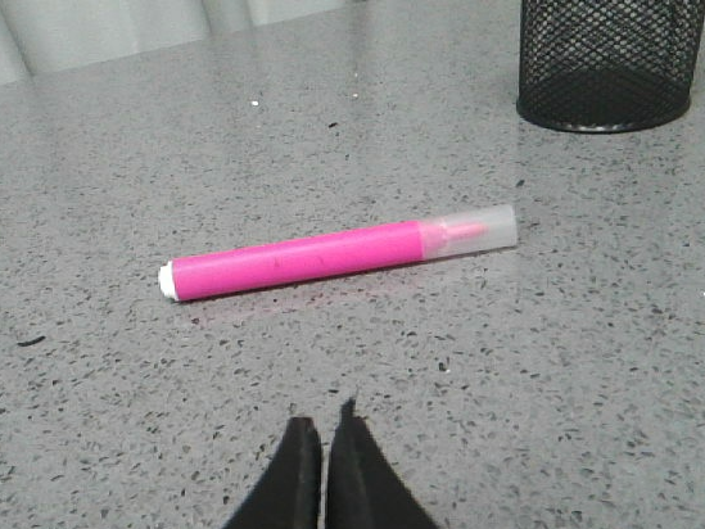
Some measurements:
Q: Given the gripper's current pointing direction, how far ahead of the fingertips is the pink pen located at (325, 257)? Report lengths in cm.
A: 12.0 cm
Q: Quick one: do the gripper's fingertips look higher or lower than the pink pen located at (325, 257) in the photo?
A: lower
